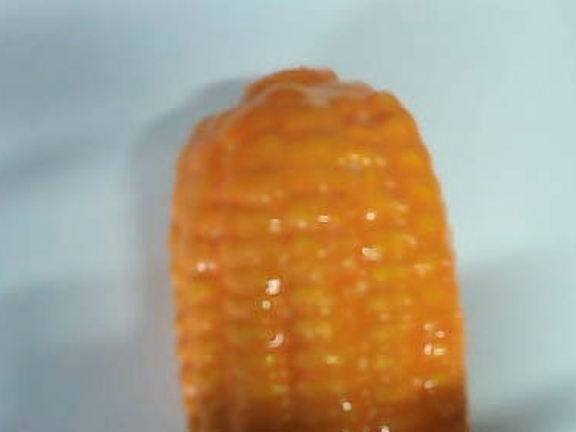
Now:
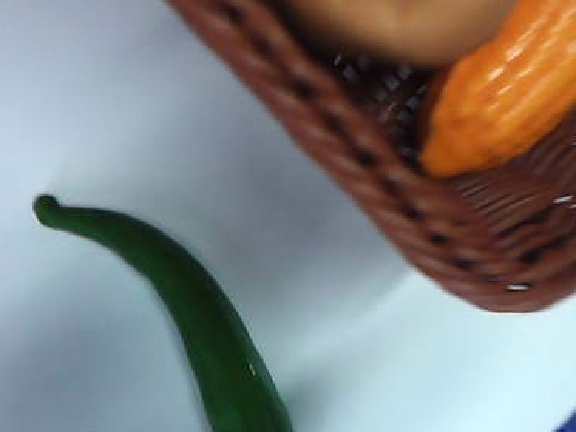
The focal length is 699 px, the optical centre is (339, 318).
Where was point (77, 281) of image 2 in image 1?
out of view
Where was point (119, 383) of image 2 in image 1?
out of view
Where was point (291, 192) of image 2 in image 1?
out of view
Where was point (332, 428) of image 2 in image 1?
out of view
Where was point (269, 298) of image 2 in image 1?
out of view
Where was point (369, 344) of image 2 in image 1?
out of view
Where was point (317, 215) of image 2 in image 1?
out of view
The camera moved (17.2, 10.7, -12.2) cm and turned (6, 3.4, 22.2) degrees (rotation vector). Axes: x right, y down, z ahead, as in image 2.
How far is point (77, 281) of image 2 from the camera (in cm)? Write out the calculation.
Same point in image 1: out of view, so can't triangulate
Estimated depth ~ 25.8 cm
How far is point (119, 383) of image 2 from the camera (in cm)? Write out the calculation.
Same point in image 1: out of view, so can't triangulate
Estimated depth ~ 25.9 cm
